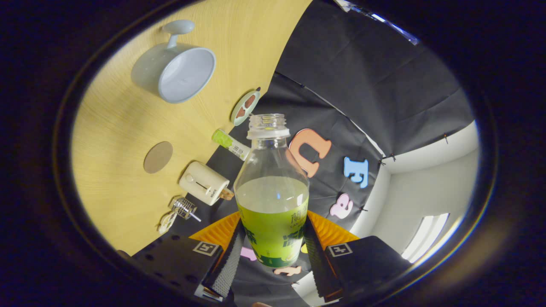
camera distance the surface at 344,154 minus the surface at 275,161: 0.891 meters
depth reading for the surface at 310,97: 0.920 meters
distance camera to the surface at 203,175: 0.468 meters
farther one between the surface at 306,89 and the surface at 373,192: the surface at 373,192
depth reading for the surface at 320,57: 0.633 meters
estimated 3D distance, the surface at 275,161 to the surface at 203,175: 0.465 meters
